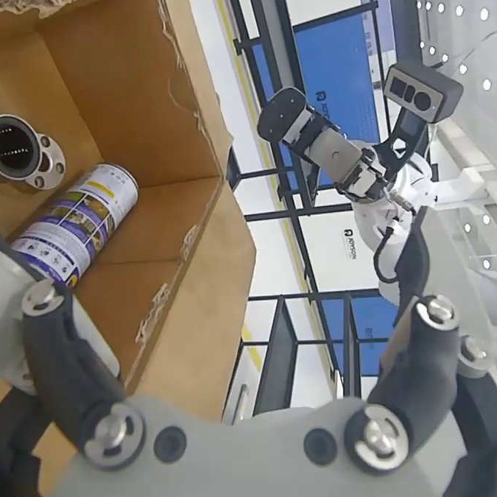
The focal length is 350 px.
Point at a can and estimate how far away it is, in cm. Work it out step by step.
Position in the image: (80, 224)
Endpoints: (52, 201), (106, 241)
Size in pixels = sqrt((106 - 52)**2 + (241 - 201)**2) = 67 px
Actual size ~ 6.4 cm
Depth = focal length * actual size / size in pixels = 350 * 6.4 / 67 = 33.4 cm
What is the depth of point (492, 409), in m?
0.071
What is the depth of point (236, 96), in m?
3.122
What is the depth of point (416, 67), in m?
0.332
